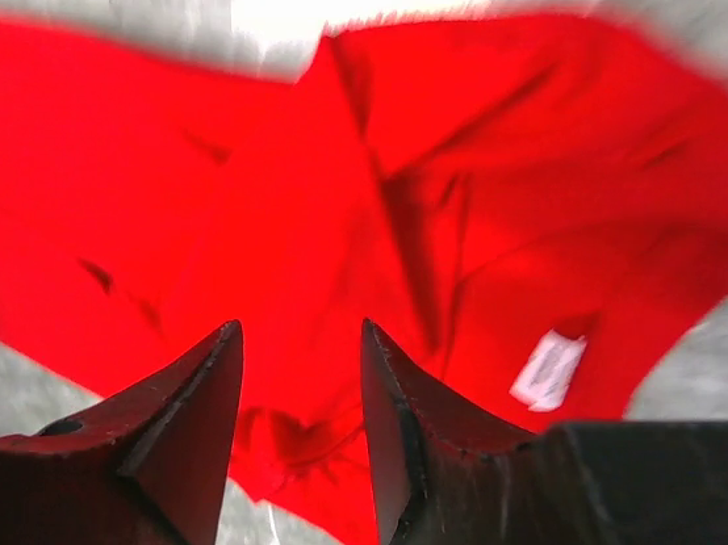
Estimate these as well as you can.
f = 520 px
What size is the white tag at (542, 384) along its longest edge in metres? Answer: 0.028
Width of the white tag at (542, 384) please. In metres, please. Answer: 0.015
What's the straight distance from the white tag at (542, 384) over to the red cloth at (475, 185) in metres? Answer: 0.074
